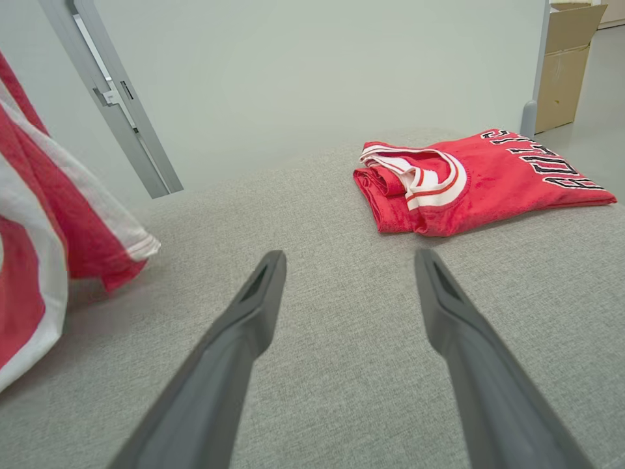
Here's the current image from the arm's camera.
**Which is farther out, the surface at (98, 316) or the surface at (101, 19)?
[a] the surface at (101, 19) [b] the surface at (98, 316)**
[a]

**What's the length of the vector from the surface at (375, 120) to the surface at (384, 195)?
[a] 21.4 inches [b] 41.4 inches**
[a]

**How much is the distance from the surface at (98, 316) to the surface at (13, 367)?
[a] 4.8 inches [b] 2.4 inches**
[b]

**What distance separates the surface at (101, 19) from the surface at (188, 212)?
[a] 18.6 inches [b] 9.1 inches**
[a]

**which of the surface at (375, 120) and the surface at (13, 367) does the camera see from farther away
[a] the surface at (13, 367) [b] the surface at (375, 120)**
[b]

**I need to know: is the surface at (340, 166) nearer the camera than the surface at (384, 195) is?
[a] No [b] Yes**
[a]

